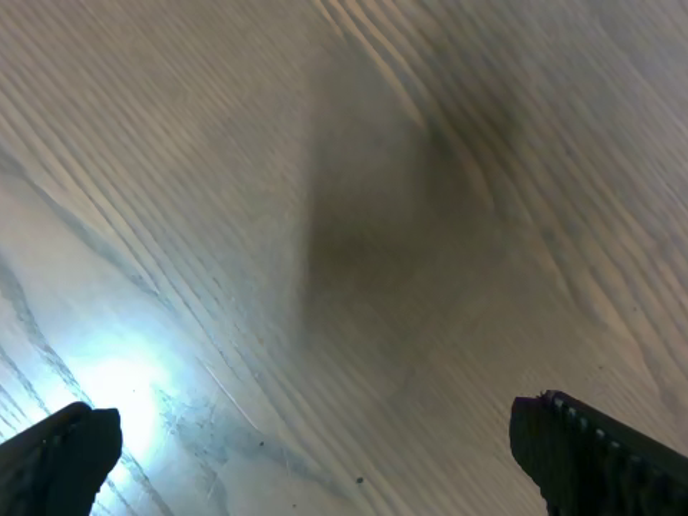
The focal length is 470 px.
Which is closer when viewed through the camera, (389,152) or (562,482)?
(562,482)

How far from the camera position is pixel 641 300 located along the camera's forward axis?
12.07 inches

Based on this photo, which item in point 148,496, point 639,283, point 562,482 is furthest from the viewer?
point 639,283

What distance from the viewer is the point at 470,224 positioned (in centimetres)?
28.8

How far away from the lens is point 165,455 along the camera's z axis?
249 millimetres

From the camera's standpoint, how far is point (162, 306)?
25.2 cm

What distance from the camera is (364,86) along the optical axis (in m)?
0.280

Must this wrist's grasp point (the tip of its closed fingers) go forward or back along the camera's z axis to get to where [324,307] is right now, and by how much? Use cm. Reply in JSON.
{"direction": "forward", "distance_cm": 17.4}

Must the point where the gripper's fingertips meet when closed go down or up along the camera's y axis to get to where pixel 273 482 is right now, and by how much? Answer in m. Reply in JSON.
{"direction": "down", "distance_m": 0.093}

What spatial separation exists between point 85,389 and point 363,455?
0.160 m

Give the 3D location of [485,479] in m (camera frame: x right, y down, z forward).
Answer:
(0.083, 0.132, 0.281)

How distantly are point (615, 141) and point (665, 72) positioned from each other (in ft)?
0.201

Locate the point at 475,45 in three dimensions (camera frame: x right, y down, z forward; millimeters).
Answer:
(81, -133, 295)

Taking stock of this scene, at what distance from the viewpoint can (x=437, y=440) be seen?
0.277 metres

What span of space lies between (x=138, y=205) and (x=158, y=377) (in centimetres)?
9.6

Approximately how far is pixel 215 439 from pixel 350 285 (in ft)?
0.376

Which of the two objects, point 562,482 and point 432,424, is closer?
point 562,482

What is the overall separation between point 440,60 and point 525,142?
7.3cm

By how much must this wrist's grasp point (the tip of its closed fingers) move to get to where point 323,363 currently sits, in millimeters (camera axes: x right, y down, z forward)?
(-5, 27, 172)

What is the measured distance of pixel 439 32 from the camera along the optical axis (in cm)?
29.1

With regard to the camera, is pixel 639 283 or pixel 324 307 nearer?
pixel 324 307

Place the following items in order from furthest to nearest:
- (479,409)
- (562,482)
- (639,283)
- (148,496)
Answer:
(639,283), (479,409), (148,496), (562,482)

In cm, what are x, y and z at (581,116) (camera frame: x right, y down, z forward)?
(15.1, -9.0, 30.6)

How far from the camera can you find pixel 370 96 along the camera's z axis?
0.921 ft

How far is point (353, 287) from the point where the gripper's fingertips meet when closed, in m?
0.179

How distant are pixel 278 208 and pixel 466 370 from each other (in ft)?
0.482

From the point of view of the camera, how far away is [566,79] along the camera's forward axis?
306 mm
